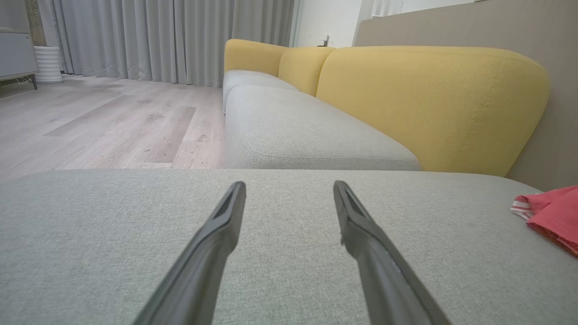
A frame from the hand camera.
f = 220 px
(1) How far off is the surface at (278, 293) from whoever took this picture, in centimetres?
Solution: 16.8 centimeters
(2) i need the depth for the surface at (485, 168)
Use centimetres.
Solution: 65.7 centimeters
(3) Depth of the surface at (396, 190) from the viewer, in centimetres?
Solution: 35.4 centimeters
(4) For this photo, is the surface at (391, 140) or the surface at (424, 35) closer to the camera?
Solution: The surface at (391, 140)
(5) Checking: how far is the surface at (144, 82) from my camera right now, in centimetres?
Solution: 279.8 centimeters
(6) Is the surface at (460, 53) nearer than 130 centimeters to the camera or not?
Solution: Yes
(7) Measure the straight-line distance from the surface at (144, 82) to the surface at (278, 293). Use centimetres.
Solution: 345.1 centimeters
